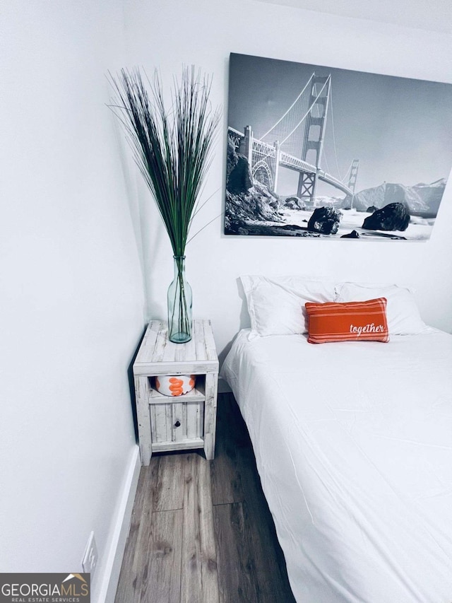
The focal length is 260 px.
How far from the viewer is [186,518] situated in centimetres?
122

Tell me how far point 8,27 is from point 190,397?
1.34 meters

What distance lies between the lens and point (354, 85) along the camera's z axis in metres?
1.46

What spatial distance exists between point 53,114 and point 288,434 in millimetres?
1193

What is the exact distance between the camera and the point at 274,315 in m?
1.65

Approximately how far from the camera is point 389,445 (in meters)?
0.91

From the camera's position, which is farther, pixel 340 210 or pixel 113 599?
pixel 340 210

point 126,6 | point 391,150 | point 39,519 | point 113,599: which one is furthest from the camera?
point 391,150

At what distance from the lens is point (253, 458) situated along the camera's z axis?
5.07 feet

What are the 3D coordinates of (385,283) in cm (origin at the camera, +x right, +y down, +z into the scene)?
(120, -13, 195)

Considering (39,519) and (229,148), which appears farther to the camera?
(229,148)

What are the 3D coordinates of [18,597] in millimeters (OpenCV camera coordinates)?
(-408, 582, 512)

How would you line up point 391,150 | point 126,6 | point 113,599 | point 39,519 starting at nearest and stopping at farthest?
point 39,519 → point 113,599 → point 126,6 → point 391,150

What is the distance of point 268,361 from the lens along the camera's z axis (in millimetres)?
1380

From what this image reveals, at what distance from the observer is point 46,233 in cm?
59

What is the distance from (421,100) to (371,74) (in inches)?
14.4

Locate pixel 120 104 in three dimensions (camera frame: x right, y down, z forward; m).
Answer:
(-0.46, -0.86, 1.13)

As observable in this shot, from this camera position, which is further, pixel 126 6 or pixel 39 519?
pixel 126 6

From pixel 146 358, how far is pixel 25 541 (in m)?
0.83

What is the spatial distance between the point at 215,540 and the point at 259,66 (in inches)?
90.2

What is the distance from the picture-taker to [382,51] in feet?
4.76

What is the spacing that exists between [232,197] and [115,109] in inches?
27.7

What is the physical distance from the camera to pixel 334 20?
4.50 ft
